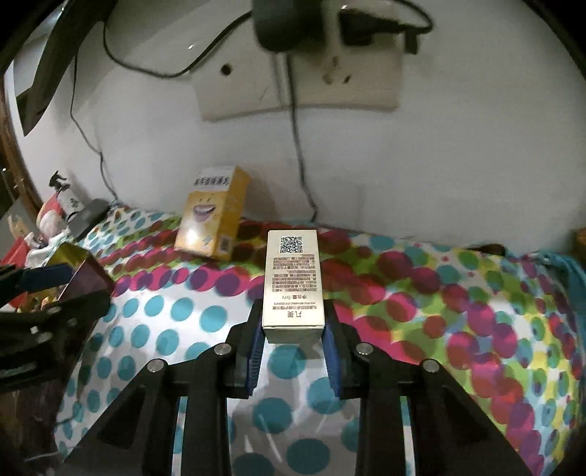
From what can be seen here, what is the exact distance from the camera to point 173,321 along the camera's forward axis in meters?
0.164

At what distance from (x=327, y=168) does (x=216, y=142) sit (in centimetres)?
11.0

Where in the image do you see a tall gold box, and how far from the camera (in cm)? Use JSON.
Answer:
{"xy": [293, 286], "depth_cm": 10.7}

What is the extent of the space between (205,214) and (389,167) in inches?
6.30

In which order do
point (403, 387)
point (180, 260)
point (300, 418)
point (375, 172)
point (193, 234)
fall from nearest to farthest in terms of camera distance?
point (403, 387) < point (300, 418) < point (375, 172) < point (193, 234) < point (180, 260)

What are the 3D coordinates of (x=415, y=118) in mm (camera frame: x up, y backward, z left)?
(91, -122, -87)

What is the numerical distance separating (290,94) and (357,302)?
16.0 centimetres

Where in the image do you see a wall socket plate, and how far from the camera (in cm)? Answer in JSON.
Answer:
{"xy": [304, 77], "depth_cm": 12.3}

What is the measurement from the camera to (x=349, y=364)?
0.071 metres

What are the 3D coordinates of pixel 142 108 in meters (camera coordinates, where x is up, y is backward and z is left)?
(0.164, -0.180, 0.176)

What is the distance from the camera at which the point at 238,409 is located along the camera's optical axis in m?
0.111

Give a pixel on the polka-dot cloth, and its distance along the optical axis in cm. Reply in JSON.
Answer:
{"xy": [421, 293], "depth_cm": 14.9}

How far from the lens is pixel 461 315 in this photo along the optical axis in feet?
0.416

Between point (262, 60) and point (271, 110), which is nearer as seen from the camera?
point (262, 60)

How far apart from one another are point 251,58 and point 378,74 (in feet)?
0.300

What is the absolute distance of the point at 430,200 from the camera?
0.162 metres

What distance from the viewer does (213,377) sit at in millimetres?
62

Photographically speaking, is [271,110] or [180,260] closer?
[271,110]

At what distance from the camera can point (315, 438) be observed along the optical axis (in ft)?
0.306

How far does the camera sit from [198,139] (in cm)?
19.6
